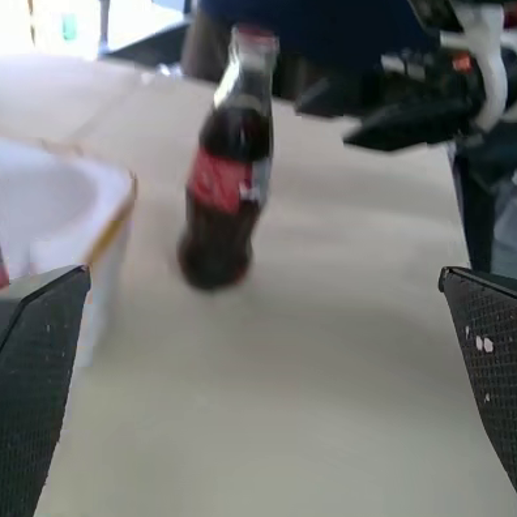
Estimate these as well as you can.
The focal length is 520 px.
teleop here, will the bottle at pixel (227, 183) fit between the pads at 2 centimetres open? -> no
Longest visible extent of the bottle at pixel (227, 183)? Round it. Write numbers in words. -> seventeen centimetres
What's the distance from my viewpoint to the bottle at pixel (227, 183)? Round it. Write numbers in words. -> thirty-two centimetres
